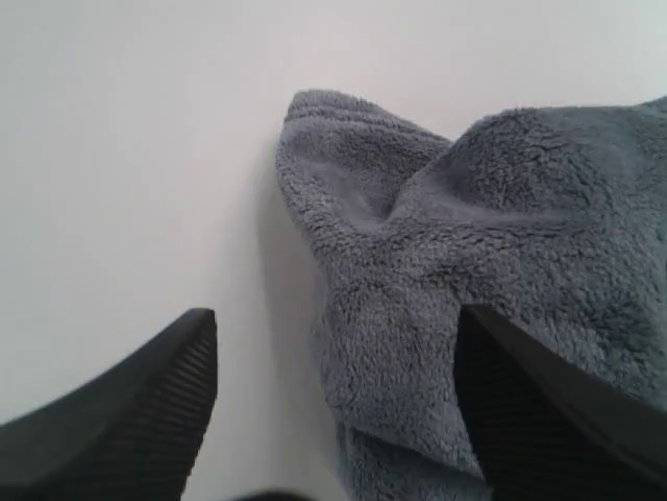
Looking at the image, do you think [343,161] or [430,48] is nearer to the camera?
[343,161]

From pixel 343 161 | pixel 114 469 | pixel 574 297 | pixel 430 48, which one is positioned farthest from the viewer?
pixel 430 48

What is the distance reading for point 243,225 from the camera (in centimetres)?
28.5

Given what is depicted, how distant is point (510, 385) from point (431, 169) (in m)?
0.115

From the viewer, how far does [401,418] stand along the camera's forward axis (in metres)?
0.147

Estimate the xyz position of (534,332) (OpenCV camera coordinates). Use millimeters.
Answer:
(56, 29, 144)

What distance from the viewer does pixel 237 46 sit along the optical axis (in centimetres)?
31.2

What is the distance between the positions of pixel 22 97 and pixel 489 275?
33.7 centimetres

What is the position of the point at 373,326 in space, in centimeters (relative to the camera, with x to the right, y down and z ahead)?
(1.3, 3.0, 15.5)

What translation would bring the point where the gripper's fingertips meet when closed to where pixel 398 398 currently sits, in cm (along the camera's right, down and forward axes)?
(1.8, 1.7, 2.9)

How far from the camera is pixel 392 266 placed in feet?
0.509

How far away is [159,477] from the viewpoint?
0.085 m

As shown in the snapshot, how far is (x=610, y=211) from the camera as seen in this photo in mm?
146

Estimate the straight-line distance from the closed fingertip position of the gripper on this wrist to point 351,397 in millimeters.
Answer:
39

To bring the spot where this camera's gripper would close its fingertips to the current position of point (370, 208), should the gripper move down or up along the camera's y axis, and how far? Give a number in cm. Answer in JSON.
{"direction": "up", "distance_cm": 3.9}

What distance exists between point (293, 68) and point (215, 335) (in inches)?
8.51

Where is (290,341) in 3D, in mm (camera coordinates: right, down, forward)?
(-21, 59, 265)

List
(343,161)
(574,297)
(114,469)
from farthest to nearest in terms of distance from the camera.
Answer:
(343,161), (574,297), (114,469)

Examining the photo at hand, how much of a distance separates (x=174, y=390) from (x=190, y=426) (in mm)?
14

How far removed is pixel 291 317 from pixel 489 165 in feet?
0.455

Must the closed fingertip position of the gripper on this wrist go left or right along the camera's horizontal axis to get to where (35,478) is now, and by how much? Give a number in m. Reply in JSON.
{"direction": "left", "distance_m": 0.031}

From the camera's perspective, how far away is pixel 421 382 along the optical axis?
14.8 centimetres

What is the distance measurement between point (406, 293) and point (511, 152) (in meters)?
0.058

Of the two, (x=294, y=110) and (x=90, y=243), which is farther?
(x=90, y=243)

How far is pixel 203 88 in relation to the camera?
312 mm

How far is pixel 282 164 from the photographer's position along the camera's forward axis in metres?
0.218

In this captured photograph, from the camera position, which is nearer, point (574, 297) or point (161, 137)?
point (574, 297)
